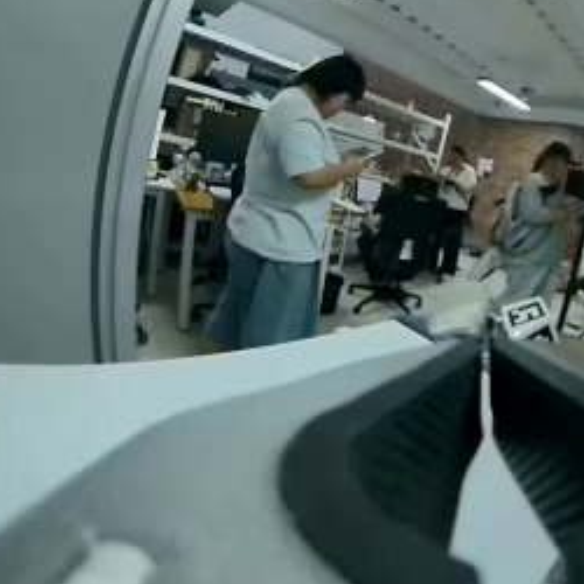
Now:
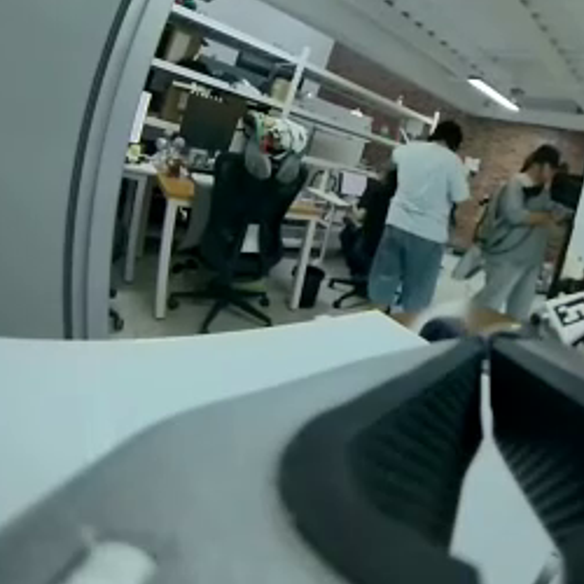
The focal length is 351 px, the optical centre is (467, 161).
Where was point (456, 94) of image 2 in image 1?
[466, 96]
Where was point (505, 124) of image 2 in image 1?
[517, 124]
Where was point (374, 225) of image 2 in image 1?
[391, 230]
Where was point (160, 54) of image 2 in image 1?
[173, 72]
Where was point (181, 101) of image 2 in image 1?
[195, 116]
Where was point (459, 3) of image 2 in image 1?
[464, 5]
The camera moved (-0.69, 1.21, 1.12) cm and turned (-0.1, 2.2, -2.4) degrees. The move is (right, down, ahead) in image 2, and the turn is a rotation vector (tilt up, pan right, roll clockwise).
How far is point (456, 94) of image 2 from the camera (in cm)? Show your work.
In image 1: (466, 96)
Lens distortion: small
Without the rotation = (466, 96) rotated by (0.1, -2.2, 2.4) degrees = (455, 95)
Disparity in x = 455 - 456 = -1 px, too small to triangulate
Depth by eye ≈ 437.7 cm
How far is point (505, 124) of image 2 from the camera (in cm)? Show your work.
In image 1: (517, 124)
Lens distortion: small
Without the rotation = (517, 124) rotated by (0.1, -2.2, 2.4) degrees = (505, 125)
Disparity in y = 125 - 124 = 1 px, too small to triangulate
Depth by eye ≈ 440.3 cm
